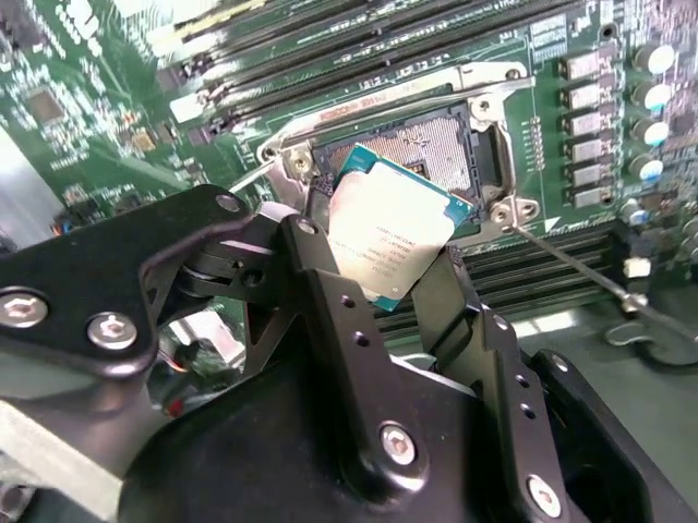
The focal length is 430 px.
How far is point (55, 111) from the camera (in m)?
0.16
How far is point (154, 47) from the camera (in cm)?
13.0
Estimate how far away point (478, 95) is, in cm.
15.1
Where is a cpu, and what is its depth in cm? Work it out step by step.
Location: (398, 223)
Edges: (329, 202), (433, 259)
Apparent size = √((433 − 329)² + (259 − 202)²) = 119 px
Physical size ≈ 4.2 cm
Distance = focal length × physical size ÷ apparent size = 430 × 4.2 ÷ 119 = 15.2 cm
